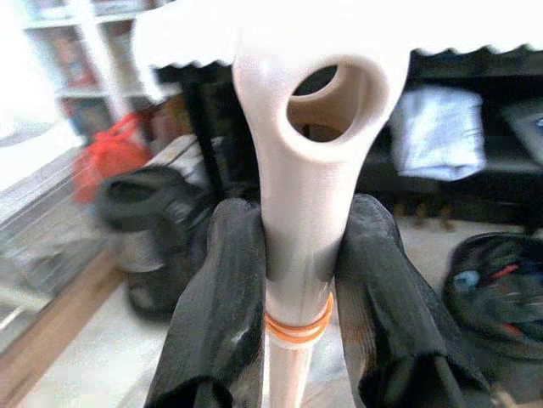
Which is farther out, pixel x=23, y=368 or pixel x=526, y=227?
pixel x=526, y=227
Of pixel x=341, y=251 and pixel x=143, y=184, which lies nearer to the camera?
Closer: pixel x=341, y=251
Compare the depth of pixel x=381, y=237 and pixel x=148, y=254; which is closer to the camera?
Pixel x=381, y=237, I think.
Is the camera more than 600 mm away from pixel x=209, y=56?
Yes.
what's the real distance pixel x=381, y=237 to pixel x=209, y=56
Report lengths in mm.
Roughly 753 mm.
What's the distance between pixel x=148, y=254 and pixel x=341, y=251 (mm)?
Close to 807 mm.
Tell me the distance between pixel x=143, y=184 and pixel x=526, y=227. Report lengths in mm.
About 1095 mm apart.
